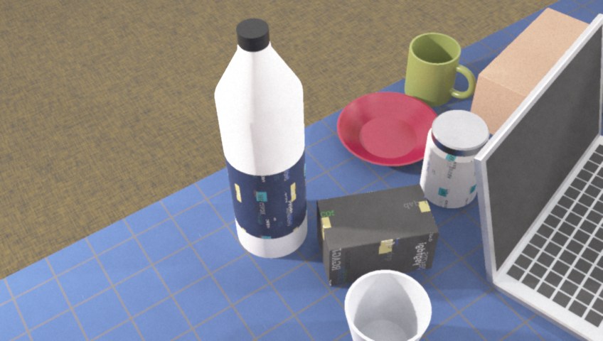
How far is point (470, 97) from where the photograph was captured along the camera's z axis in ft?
3.260

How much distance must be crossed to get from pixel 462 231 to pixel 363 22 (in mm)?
1425

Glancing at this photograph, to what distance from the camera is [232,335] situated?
0.749 m

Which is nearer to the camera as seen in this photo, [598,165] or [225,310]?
[225,310]

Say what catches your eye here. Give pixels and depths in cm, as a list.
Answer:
- jar (453,158): 78.7 cm
- plate (386,128): 95.1 cm
- box (375,233): 74.4 cm
- bottle (264,144): 66.4 cm

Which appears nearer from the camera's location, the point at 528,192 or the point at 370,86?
the point at 528,192

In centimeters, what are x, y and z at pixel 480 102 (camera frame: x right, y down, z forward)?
(24.7, -9.4, 92.0)

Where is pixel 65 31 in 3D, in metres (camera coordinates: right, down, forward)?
(-0.765, -0.450, 2.157)

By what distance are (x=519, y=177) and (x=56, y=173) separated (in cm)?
134.3

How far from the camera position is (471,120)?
2.634 ft

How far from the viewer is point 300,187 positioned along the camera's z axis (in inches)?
29.44

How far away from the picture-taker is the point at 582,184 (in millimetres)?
862

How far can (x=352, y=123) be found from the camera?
3.110 ft

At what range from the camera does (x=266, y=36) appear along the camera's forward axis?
0.608 m

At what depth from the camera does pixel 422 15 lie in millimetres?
2164

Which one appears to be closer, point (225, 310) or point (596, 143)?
point (225, 310)

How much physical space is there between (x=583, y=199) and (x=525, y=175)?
141mm

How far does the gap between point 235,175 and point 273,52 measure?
5.95 inches
